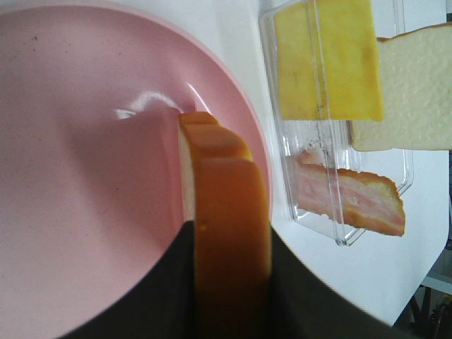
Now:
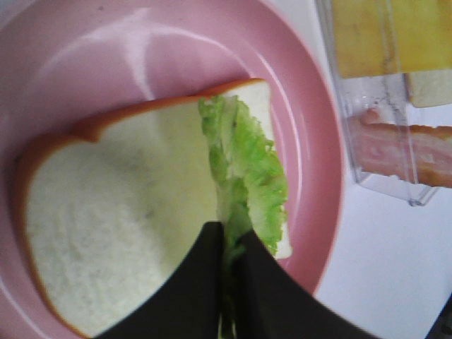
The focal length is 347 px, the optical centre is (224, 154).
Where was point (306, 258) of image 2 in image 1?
hidden
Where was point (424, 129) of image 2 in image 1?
[349, 173]
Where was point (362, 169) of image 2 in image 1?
[298, 206]
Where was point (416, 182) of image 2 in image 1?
[342, 222]
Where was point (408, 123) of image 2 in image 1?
[336, 166]
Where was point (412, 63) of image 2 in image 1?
[340, 112]
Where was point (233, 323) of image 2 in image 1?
moved
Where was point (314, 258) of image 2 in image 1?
hidden
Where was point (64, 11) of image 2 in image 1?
out of view
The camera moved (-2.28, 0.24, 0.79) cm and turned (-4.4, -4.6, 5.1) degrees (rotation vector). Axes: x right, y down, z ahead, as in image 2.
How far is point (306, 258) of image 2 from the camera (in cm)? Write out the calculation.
In image 1: hidden, so can't triangulate
Depth by eye ≈ 22.6 cm
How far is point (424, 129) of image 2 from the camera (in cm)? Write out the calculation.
In image 1: (349, 173)
Lens distortion: small
Corrected for the turn = (349, 173) rotated by (4.4, 4.6, -5.1) degrees = (382, 134)
Disparity in x = 382 − 424 = -42 px
Pixels from centre = 382 − 224 = 158 px
Depth = (focal length × move right − pixels from centre × move ahead) / disparity = (347 × (-2.28) − 158 × 0.79) / (-42) = (-791.16 − 124.82) / (-42) = -915.98 / (-42) = 21.8 cm
